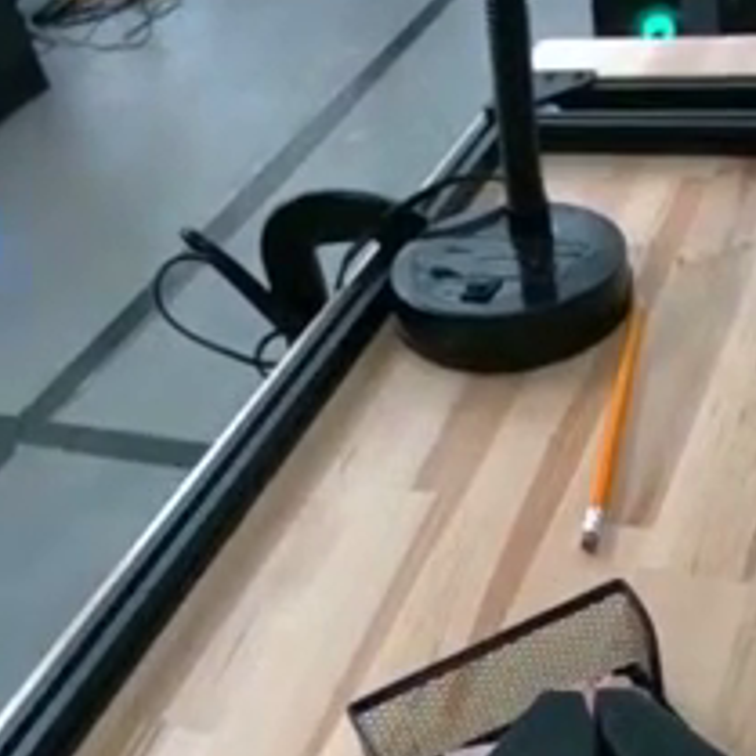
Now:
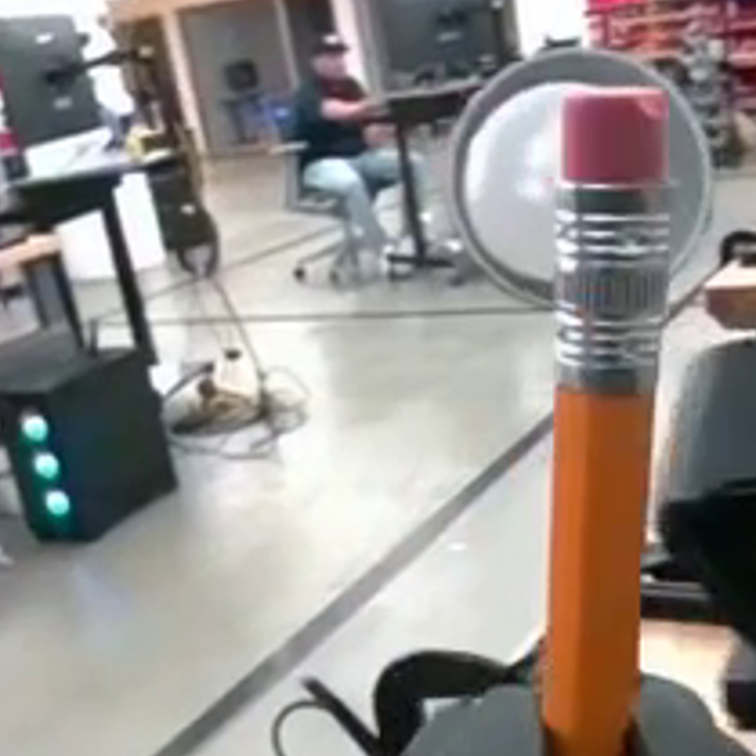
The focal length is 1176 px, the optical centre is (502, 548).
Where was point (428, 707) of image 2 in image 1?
[322, 255]
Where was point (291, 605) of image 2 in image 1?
[189, 207]
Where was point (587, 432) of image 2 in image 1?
moved
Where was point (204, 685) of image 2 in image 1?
[105, 299]
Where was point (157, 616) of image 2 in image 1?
[45, 230]
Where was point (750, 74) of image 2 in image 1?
out of view
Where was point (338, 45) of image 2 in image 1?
out of view
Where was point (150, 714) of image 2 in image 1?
[51, 332]
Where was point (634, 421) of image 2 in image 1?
moved
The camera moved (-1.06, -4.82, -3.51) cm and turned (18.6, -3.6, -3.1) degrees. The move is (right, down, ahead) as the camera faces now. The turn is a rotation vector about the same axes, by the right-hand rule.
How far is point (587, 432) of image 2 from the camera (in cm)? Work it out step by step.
Same point in image 1: it moved, so can't triangulate
Depth ≈ 8.9 cm
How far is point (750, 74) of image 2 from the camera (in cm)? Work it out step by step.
Same point in image 1: out of view, so can't triangulate
Depth ≈ 544.5 cm
